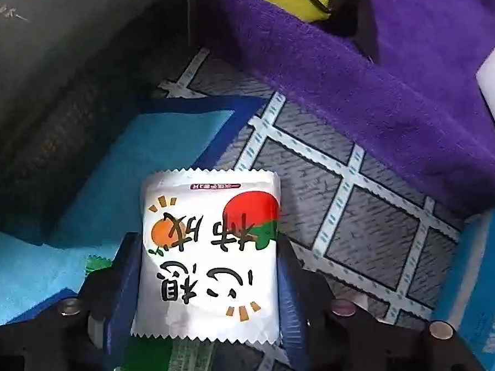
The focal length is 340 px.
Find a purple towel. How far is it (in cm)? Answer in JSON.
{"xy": [414, 108], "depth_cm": 11.0}
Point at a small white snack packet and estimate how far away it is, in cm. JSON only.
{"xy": [210, 228], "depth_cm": 11.1}
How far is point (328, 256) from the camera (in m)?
0.12
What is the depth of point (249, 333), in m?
0.09
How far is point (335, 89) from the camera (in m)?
0.13
